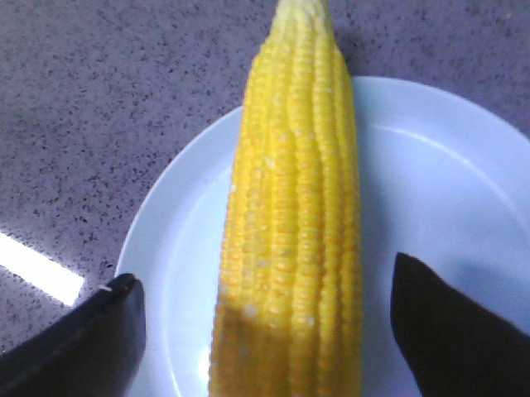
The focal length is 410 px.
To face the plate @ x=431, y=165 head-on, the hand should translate seven centimetres to the right and two centimetres up.
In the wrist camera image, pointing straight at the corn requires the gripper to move up.
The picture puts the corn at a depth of thirteen centimetres.
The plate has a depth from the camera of seventeen centimetres.
